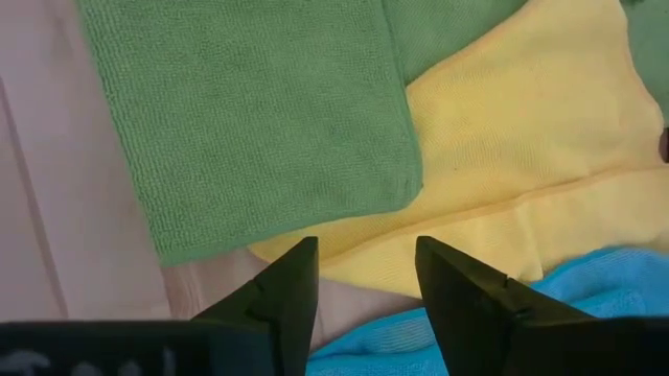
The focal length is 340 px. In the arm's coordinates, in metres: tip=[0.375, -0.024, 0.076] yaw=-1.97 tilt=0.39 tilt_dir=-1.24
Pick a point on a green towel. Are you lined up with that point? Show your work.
Green towel: pixel (254, 85)
Where the gripper would land: (312, 209)
Gap right in the picture ≈ -0.029 m
Gap up in the picture ≈ 0.066 m
Picture right, in the arm's axes = (cos(yaw), sin(yaw)) = (cos(-1.97), sin(-1.97)) = (-0.389, -0.921)
Picture up, in the arm's axes = (-sin(yaw), cos(yaw)) = (0.921, -0.389)
Move = gap right · picture right + gap up · picture up = -0.029 · (-0.389, -0.921) + 0.066 · (0.921, -0.389) = (0.072, 0.001) m
New position = tip + move = (0.375, -0.024) + (0.072, 0.001) = (0.447, -0.023) m
Distance to move = √(0.072² + 0.001²) = 0.072 m
Lined up (within 0.02 m)? 0.072 ≥ 0.02, so no
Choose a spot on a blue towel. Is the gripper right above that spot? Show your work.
Blue towel: pixel (612, 282)
Where the gripper would land: (312, 209)
Gap right in the picture ≈ 0.236 m
Gap up in the picture ≈ -0.068 m
Picture right, in the arm's axes = (cos(yaw), sin(yaw)) = (cos(-1.97), sin(-1.97)) = (-0.389, -0.921)
Picture up, in the arm's axes = (-sin(yaw), cos(yaw)) = (0.921, -0.389)
Move = gap right · picture right + gap up · picture up = 0.236 · (-0.389, -0.921) + (-0.068) · (0.921, -0.389) = (-0.154, -0.191) m
New position = tip + move = (0.375, -0.024) + (-0.154, -0.191) = (0.221, -0.215) m
Distance to move = √((-0.154)² + (-0.191)²) = 0.245 m
Lined up (within 0.02 m)? 0.245 ≥ 0.02, so no
